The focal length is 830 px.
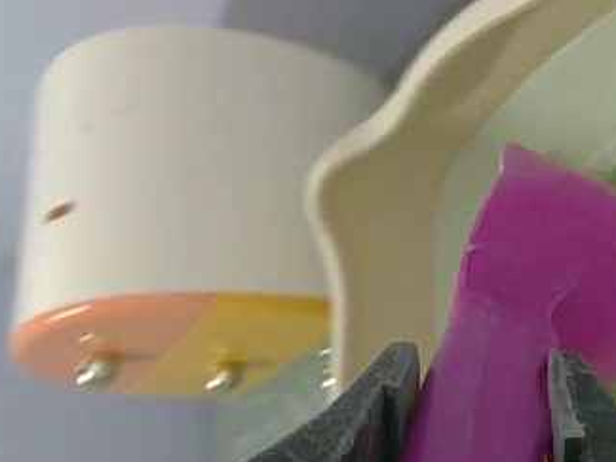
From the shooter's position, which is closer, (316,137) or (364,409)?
(364,409)

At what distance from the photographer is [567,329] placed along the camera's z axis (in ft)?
0.54

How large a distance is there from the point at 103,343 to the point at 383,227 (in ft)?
0.60

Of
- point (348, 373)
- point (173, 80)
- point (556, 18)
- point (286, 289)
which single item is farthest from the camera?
point (173, 80)

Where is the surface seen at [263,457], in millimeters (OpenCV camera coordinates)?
(-5, 27, 100)

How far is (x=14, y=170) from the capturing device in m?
0.83

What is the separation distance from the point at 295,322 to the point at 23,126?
0.38m

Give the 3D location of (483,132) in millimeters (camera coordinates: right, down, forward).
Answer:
(85, -48, 396)

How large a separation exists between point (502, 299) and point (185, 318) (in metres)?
0.33

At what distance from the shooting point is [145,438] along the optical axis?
1.05m

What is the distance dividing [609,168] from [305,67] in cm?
20.0

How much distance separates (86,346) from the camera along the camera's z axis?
0.50 m

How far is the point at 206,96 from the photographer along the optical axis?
0.49m

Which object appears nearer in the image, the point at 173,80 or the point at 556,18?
the point at 556,18

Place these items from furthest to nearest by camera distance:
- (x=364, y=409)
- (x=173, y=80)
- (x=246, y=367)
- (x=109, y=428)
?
(x=109, y=428) → (x=246, y=367) → (x=173, y=80) → (x=364, y=409)

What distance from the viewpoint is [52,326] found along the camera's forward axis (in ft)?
1.55

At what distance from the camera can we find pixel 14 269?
1.06 metres

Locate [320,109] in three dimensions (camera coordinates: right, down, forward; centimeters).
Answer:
(1.0, -7.3, 51.3)

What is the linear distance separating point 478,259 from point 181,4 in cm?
48.5

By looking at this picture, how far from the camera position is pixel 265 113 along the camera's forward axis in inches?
19.54

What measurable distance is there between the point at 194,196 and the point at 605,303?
0.32 m

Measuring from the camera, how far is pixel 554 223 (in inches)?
7.02

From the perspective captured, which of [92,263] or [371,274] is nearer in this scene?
[371,274]
